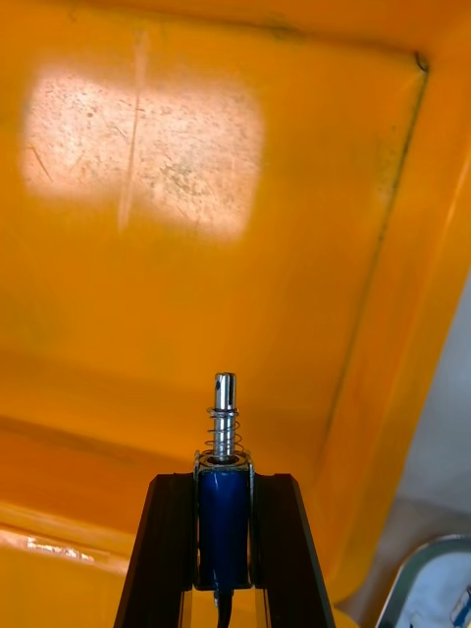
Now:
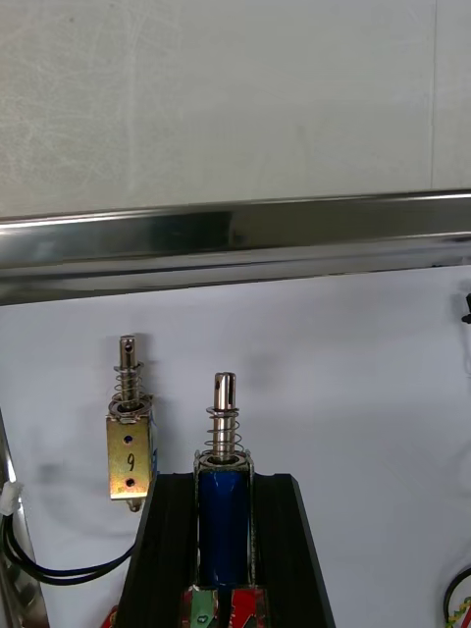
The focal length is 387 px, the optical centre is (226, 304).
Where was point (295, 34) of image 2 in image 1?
out of view
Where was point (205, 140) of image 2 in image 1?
out of view
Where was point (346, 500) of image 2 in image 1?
out of view
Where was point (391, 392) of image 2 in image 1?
out of view
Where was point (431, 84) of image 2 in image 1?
out of view
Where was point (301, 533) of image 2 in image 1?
on the gripper
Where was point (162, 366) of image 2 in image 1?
out of view
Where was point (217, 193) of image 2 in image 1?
out of view
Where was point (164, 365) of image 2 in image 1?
out of view
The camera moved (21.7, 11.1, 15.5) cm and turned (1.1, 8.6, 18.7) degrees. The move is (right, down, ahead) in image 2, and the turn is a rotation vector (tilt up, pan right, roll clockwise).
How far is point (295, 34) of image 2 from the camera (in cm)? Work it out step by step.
In image 1: out of view, so can't triangulate
Estimated depth ≈ 11.6 cm
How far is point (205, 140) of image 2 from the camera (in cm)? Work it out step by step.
In image 1: out of view, so can't triangulate
Estimated depth ≈ 11.9 cm
